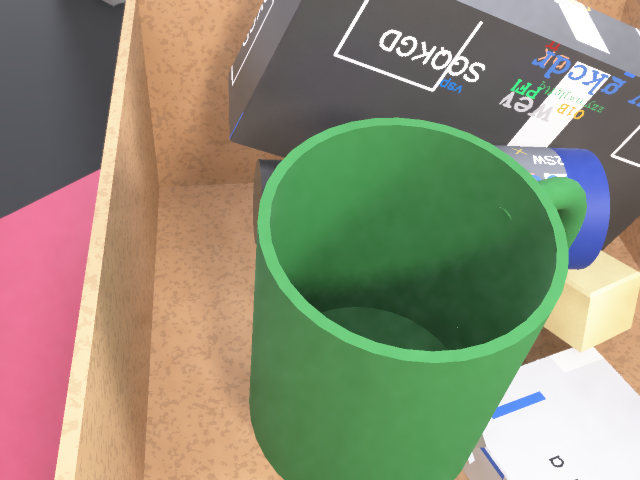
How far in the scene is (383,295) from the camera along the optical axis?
293 mm

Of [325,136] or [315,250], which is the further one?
[315,250]

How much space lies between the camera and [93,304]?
230 mm

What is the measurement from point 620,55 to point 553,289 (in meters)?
0.153

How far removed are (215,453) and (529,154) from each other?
17.1cm

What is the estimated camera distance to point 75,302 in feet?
1.310

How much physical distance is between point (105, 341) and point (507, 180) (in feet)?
0.412

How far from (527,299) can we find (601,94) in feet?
0.402

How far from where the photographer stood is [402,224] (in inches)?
10.31

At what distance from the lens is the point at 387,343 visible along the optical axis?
0.292 metres

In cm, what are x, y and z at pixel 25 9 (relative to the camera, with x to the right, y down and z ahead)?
(-84.2, -65.9, 233.3)

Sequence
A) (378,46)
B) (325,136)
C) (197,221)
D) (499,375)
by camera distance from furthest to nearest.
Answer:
(197,221)
(378,46)
(325,136)
(499,375)

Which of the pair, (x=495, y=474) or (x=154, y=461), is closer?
(x=495, y=474)

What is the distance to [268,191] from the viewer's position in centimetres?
20.9

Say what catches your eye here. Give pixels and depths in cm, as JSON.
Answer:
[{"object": "mug", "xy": [403, 278], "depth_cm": 28.3}]

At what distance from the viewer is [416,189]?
0.248 meters

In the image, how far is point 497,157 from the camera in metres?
0.224

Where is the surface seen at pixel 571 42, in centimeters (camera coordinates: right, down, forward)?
(9.2, -7.2, 29.8)
